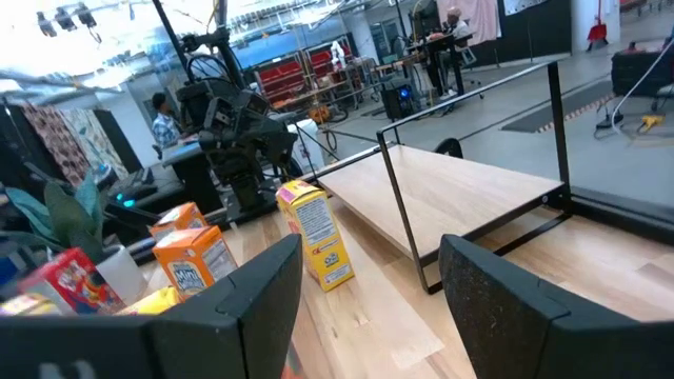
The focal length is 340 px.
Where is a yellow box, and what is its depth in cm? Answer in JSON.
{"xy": [300, 198], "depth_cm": 38.8}
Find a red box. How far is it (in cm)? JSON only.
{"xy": [66, 280], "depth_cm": 45.8}
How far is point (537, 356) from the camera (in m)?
0.061
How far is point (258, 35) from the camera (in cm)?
450.0
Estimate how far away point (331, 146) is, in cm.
454.8
